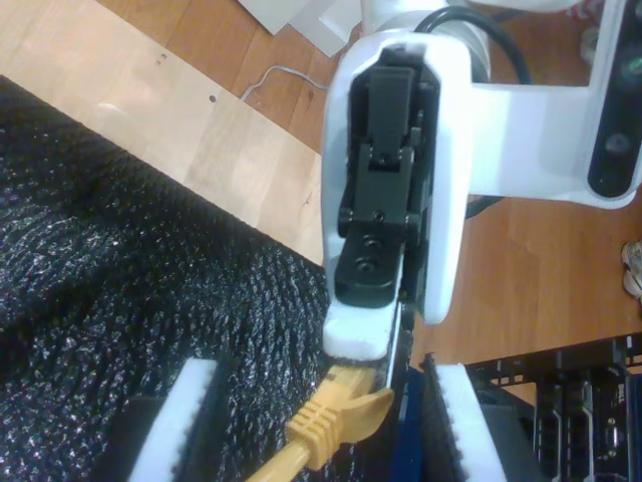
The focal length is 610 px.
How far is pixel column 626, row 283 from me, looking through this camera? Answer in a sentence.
From the lens, pixel column 626, row 283 is about 282.6 centimetres away.
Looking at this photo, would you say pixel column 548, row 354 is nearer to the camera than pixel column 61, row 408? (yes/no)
No
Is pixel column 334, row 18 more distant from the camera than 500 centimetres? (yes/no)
No
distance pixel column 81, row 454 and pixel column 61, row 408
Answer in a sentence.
Pixel column 81, row 454 and pixel column 61, row 408 are 3.3 centimetres apart.
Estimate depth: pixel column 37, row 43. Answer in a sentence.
Pixel column 37, row 43 is at a depth of 56.9 centimetres.
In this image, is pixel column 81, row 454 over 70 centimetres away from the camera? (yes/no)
No
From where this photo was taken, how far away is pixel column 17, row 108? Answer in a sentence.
The z-distance from the camera to pixel column 17, row 108 is 42.5 centimetres.
